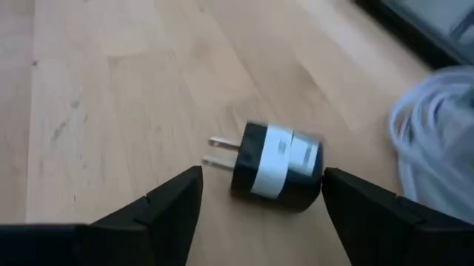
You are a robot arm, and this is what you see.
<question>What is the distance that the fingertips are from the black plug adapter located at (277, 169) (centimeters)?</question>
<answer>1</answer>
